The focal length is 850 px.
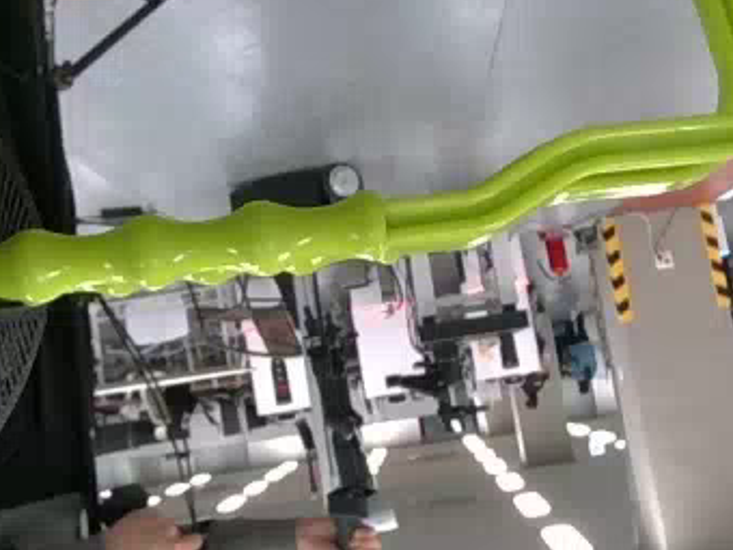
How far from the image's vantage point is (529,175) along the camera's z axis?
183 mm

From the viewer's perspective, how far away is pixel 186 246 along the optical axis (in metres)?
0.168

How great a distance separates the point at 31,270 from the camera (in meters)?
0.159

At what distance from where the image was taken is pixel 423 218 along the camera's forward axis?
180 millimetres

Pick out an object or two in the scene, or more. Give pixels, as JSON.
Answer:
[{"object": "basket handle", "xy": [266, 240]}]
